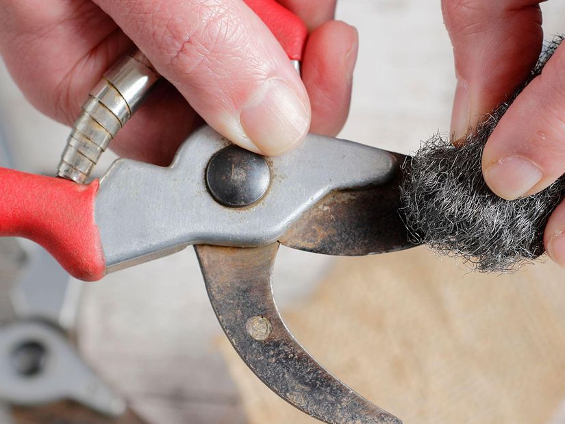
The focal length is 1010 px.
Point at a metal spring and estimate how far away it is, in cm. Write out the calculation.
Pixel: (106, 115)
Edge pixels: (64, 177), (143, 55)
Span in pixels = √((143 − 64)² + (177 − 55)²) = 145 px
Actual span ≈ 3.3 cm
Distance = focal length × actual span / span in pixels = 1010 × 3.3 / 145 = 23.0 cm
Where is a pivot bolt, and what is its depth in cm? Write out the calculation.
Pixel: (237, 177)
Edge pixels: (205, 174), (270, 180)
Span in pixels = √((270 − 205)² + (180 − 174)²) = 65 px
Actual span ≈ 1.5 cm
Distance = focal length × actual span / span in pixels = 1010 × 1.5 / 65 = 23.3 cm
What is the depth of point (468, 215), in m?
0.22
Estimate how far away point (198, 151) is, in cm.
23.3
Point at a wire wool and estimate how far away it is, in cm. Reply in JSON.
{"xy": [474, 205], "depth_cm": 21.9}
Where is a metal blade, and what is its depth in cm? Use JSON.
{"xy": [277, 342], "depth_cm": 22.5}
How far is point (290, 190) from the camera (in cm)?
23.2
